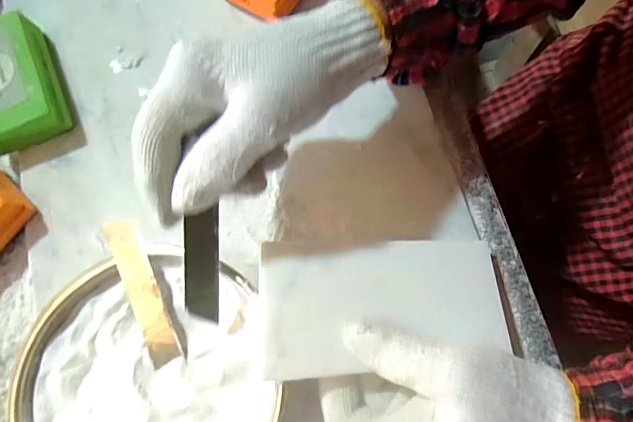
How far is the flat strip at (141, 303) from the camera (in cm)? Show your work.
Opposite edges: (116, 221), (171, 362)
Actual size ~ 9.0 cm
Size in pixels = sqrt((171 - 116)**2 + (362 - 221)**2) = 151 px
Focal length ~ 470 px
Distance from the camera = focal length * actual size / size in pixels = 470 * 9.0 / 151 = 28.0 cm
